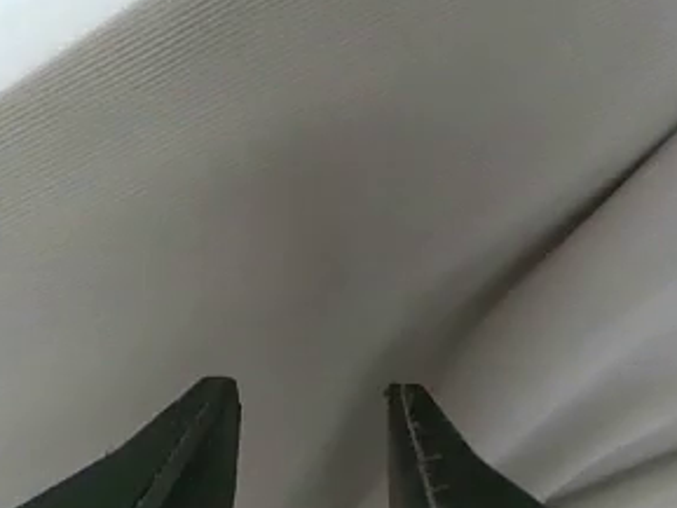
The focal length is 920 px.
Camera distance of the cloth at (546, 150)? -> 16.3 centimetres.
closer to camera: the spot at pixel (443, 478) or the spot at pixel (282, 335)? -> The spot at pixel (443, 478).
What's the additional depth of the spot at pixel (638, 441) compared with the spot at pixel (144, 115)? -> 3.3 centimetres.
Is the spot at pixel (450, 244) less than 10 centimetres out from the lens? Reply YES or NO. -> NO.
Estimate the distance from the camera to the spot at pixel (516, 286). -> 18.1 centimetres.
From this vantage point, how far off is the spot at pixel (582, 373)? -> 18.4 centimetres.
How far off is the cloth at (546, 150) from the spot at pixel (144, 115)? -> 7.2 centimetres.
